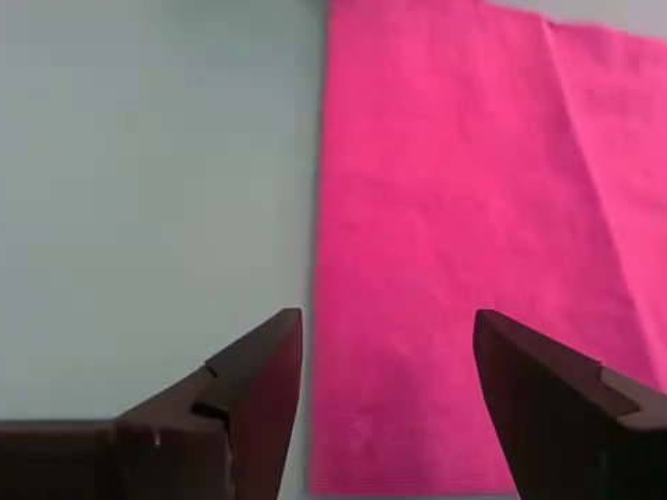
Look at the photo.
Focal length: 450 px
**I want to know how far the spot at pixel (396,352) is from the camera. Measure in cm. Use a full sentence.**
The estimated depth of the spot at pixel (396,352) from the camera is 15.6 cm.

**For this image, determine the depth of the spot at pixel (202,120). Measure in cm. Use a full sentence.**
The camera sees the spot at pixel (202,120) at a depth of 19.9 cm.

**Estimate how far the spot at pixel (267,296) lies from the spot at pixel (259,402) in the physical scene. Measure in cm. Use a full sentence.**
A string stretched from the spot at pixel (259,402) to the spot at pixel (267,296) would measure 9.6 cm.

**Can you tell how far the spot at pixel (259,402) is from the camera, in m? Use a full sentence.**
The spot at pixel (259,402) lies at roughly 0.072 m from the camera.

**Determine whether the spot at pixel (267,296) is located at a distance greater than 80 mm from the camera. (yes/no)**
Yes

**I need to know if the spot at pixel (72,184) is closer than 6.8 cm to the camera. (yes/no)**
No

